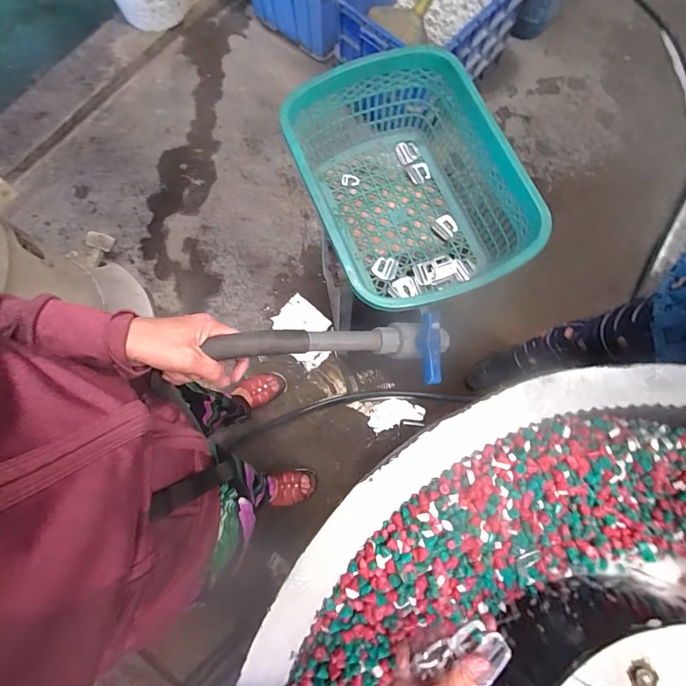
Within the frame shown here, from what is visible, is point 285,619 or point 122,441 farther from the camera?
point 285,619

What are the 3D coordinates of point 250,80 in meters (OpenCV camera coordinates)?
(-0.388, -1.100, 1.675)

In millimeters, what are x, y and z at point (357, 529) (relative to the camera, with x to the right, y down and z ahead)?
(16, 208, 446)

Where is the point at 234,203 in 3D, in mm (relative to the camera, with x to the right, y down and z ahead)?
(-419, -535, 1537)

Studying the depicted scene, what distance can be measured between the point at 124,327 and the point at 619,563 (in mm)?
692

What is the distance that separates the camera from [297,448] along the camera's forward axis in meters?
1.354

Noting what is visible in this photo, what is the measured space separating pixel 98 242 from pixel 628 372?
60.26 inches

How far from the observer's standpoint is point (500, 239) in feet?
2.468

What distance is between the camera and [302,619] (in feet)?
1.387

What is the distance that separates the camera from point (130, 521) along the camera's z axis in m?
0.259

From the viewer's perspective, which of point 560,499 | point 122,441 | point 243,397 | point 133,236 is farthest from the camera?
point 133,236

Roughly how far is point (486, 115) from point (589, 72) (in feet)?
4.527

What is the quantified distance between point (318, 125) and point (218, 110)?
1.175 meters

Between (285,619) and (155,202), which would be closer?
(285,619)

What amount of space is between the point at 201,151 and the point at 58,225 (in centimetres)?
61.3

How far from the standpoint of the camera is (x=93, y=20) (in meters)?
1.667

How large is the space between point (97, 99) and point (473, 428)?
1.858 meters

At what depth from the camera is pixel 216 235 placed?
1.517 metres

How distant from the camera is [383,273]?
2.612 feet

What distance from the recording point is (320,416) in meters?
1.351

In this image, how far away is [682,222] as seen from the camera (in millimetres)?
1478

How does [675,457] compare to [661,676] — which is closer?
[661,676]

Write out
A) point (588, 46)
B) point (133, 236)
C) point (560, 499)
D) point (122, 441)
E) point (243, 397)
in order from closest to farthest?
point (122, 441)
point (560, 499)
point (243, 397)
point (133, 236)
point (588, 46)
